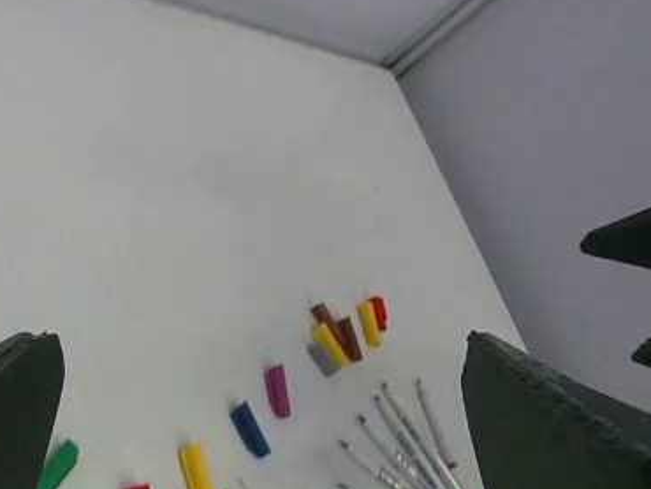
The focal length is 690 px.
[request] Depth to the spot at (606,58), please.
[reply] 84.3 centimetres.
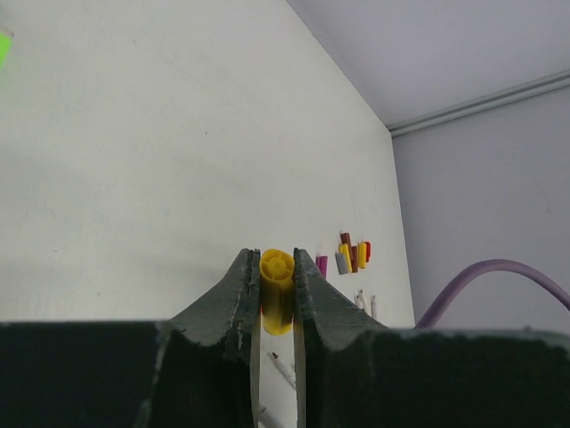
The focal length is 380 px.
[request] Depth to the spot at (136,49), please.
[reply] 30.1 centimetres.
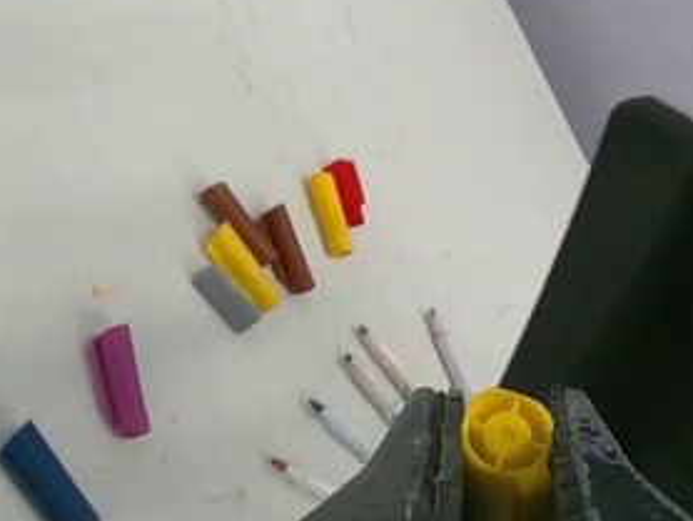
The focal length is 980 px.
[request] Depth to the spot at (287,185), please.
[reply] 48.4 centimetres.
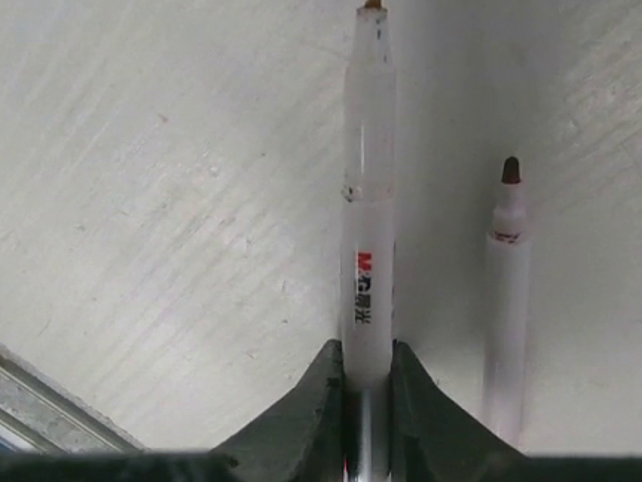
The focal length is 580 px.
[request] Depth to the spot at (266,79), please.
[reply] 11.8 centimetres.
